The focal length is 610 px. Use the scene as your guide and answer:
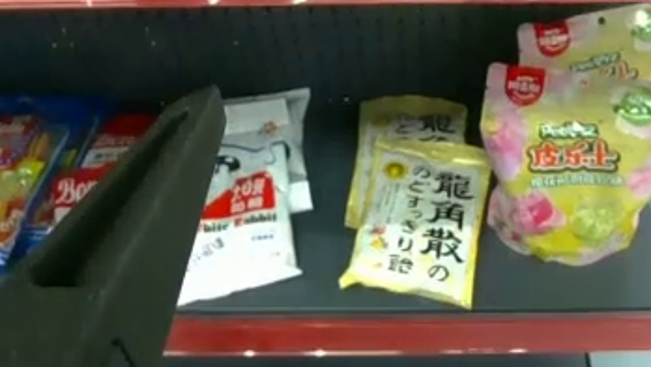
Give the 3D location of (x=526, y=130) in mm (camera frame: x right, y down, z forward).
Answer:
(186, -49, 549)

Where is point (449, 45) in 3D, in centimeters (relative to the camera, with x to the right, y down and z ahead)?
(15.2, -16.6, 72.6)

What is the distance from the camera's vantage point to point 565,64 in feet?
1.83

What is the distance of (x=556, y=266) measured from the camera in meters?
0.63

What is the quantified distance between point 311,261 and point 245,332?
3.69 inches

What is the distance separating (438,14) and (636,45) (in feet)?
0.76

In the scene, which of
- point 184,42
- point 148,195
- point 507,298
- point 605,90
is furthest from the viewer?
point 184,42

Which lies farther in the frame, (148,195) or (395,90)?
(395,90)

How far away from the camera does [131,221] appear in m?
0.10

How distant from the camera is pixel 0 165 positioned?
76.6cm

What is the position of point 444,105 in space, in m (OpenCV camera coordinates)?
(0.152, -0.098, 0.769)

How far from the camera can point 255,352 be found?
2.173 ft

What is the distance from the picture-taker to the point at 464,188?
2.233ft

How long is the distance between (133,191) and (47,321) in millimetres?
26

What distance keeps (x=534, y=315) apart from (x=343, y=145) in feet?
0.98

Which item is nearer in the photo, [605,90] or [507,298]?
[605,90]

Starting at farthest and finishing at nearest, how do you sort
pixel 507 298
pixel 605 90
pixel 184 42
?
pixel 184 42
pixel 507 298
pixel 605 90

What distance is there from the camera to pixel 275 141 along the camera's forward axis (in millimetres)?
716

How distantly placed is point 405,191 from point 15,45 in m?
0.51

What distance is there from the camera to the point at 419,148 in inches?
28.23

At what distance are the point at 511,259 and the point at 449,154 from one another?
0.14 metres

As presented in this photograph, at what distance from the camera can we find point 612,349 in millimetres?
627

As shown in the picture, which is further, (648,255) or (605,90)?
(648,255)
